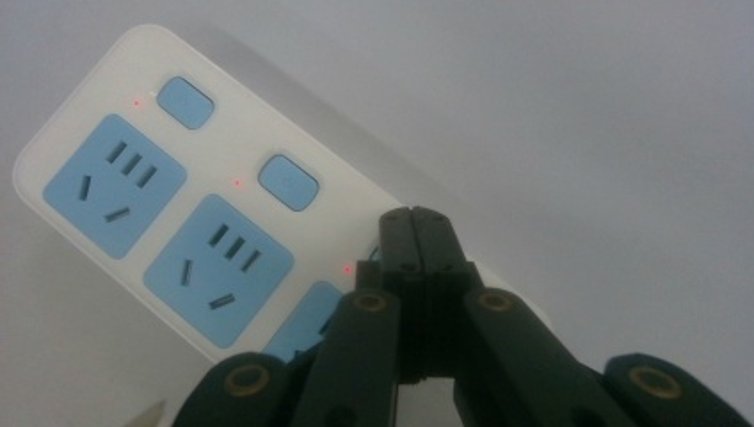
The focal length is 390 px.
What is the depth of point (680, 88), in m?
0.146
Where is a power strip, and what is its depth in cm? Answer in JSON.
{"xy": [205, 200], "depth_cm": 11.6}
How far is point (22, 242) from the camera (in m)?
0.148
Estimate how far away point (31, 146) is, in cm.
12.1
